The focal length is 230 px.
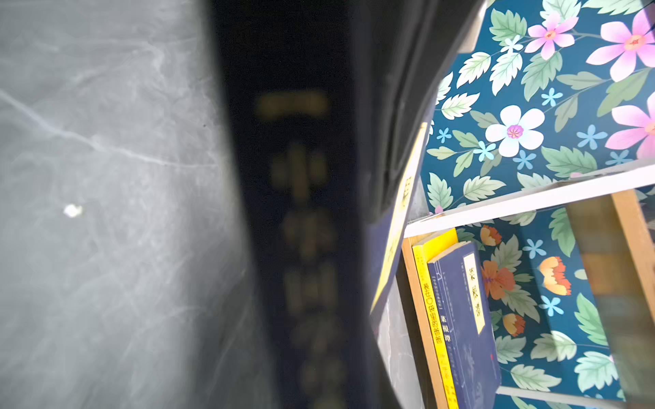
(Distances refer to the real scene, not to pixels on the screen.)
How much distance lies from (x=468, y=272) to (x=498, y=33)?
0.428 m

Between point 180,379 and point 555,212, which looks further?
point 555,212

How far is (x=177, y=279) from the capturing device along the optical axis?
0.111 metres

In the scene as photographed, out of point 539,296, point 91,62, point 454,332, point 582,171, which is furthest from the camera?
point 539,296

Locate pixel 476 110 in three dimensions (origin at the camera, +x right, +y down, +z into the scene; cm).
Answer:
(26.6, -16.2, 46.0)

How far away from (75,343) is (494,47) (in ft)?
2.016

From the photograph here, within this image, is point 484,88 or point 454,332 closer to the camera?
point 454,332

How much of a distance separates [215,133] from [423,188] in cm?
45.6

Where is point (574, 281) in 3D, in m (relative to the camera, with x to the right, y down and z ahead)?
(0.392, 0.134, 0.389)

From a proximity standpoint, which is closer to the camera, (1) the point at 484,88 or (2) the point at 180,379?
(2) the point at 180,379

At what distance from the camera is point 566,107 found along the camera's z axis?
38.8cm

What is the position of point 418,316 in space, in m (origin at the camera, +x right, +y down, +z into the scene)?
(0.083, 0.123, 0.254)

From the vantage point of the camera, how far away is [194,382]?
10.7cm

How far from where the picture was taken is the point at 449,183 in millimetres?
488

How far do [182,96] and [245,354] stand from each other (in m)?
0.141

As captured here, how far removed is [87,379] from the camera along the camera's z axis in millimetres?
83

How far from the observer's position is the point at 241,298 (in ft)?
0.436

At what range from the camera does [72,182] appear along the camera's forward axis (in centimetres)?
9.1

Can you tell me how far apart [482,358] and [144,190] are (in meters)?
0.371

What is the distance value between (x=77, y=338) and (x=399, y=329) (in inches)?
10.49

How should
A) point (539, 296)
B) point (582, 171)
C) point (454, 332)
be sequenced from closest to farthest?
point (454, 332)
point (582, 171)
point (539, 296)

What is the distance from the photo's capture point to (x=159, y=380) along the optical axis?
98mm

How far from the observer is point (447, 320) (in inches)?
9.33
